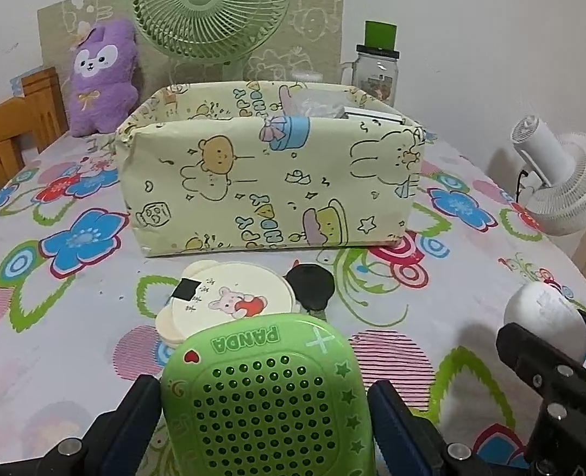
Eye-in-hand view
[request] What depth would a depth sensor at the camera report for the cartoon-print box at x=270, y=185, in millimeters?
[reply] 203
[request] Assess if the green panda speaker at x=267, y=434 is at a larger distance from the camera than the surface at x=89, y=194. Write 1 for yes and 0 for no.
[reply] 0
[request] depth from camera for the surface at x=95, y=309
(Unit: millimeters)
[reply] 185
